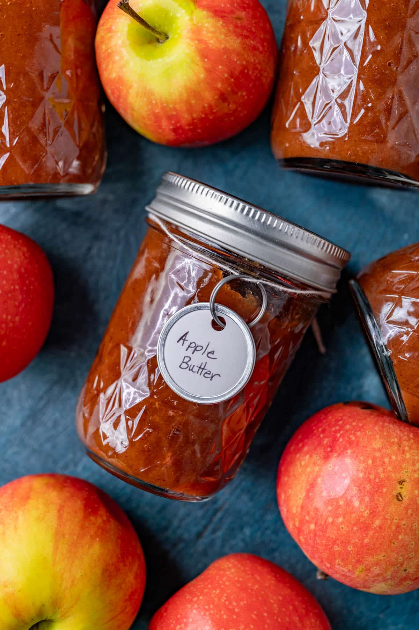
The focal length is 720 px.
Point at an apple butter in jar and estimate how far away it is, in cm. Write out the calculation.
Pixel: (199, 339)
Edge pixels: (137, 485), (257, 208)
Span in the image = √((257 − 137)² + (485 − 208)²) = 302 px
Physical span ≈ 10.4 cm
Depth = focal length × physical span ÷ span in the image = 720 × 10.4 ÷ 302 = 24.8 cm
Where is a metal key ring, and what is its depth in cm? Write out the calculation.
Pixel: (229, 280)
Edge pixels: (210, 297), (267, 300)
Span in the image = √((267 − 210)² + (300 − 297)²) = 57 px
Physical span ≈ 1.9 cm
Depth = focal length × physical span ÷ span in the image = 720 × 1.9 ÷ 57 = 24.0 cm
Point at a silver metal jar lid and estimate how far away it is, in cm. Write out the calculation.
Pixel: (249, 231)
Edge pixels: (158, 191), (339, 272)
Span in the image = √((339 − 158)² + (272 − 191)²) = 198 px
Physical span ≈ 6.6 cm
Depth = focal length × physical span ÷ span in the image = 720 × 6.6 ÷ 198 = 24.0 cm
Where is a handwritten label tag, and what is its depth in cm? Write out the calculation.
Pixel: (206, 354)
Edge pixels: (169, 319), (241, 388)
Span in the image = √((241 − 169)² + (388 − 319)²) = 100 px
Physical span ≈ 3.3 cm
Depth = focal length × physical span ÷ span in the image = 720 × 3.3 ÷ 100 = 23.8 cm
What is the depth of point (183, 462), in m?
0.252
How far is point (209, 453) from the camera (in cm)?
25.4
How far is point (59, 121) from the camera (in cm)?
25.4
